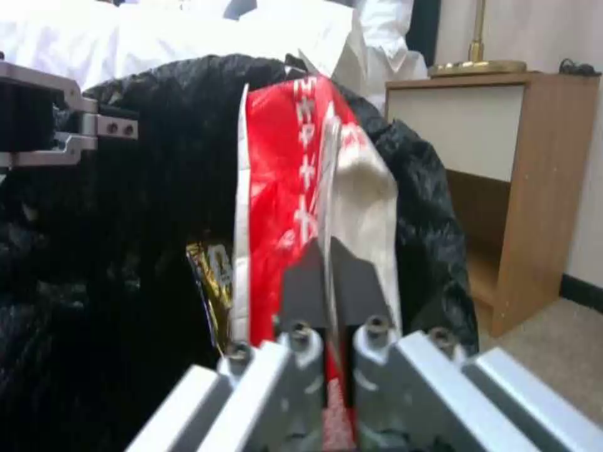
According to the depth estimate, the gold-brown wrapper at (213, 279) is 28.7 cm from the camera.
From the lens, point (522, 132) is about 61.6 cm away.
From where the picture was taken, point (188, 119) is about 23.9 cm away.
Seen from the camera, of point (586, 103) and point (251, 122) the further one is point (586, 103).
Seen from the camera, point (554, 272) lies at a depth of 80.5 cm.
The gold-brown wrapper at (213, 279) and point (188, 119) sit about 11.1 cm from each other.
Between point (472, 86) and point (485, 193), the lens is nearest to point (472, 86).
